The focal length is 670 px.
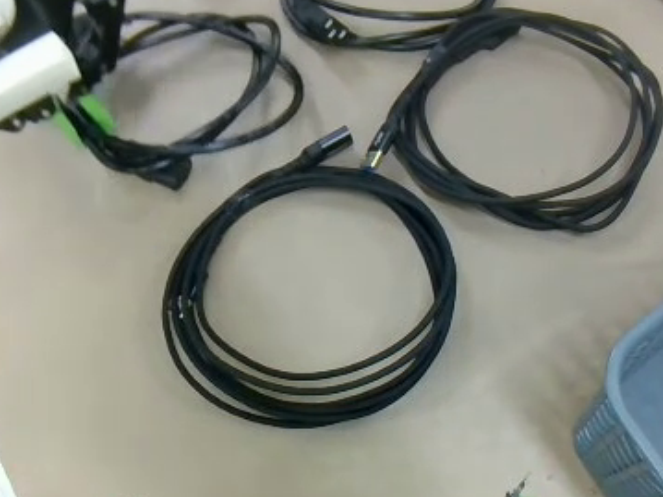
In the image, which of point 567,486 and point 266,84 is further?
point 266,84

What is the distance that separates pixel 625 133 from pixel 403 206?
15.6 centimetres

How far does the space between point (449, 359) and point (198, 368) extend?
144mm

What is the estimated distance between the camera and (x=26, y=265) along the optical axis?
43.8cm

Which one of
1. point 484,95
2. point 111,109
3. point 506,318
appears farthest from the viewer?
point 111,109

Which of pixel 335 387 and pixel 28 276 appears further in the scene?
pixel 28 276

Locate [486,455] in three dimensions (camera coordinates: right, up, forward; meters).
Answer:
(0.085, -0.111, 0.344)

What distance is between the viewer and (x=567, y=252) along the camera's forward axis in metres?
0.382

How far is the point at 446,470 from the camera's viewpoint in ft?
1.128

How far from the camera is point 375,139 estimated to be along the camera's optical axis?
411mm

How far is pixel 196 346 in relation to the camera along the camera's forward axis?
1.241ft

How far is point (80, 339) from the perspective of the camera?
40.8cm

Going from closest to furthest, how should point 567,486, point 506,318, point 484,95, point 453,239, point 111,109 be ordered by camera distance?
point 567,486
point 506,318
point 453,239
point 484,95
point 111,109

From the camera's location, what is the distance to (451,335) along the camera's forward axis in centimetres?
37.3

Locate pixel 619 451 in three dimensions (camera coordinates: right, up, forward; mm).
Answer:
(122, -83, 253)

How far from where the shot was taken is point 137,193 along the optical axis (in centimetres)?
44.5

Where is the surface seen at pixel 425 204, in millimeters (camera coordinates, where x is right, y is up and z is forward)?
(58, 28, 409)

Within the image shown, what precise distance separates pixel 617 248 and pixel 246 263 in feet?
0.746

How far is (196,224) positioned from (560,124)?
24.6cm

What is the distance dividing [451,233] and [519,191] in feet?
0.171

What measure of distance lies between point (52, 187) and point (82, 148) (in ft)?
0.119

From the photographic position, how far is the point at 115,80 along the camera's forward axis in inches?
19.35

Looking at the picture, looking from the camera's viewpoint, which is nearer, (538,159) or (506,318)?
(506,318)
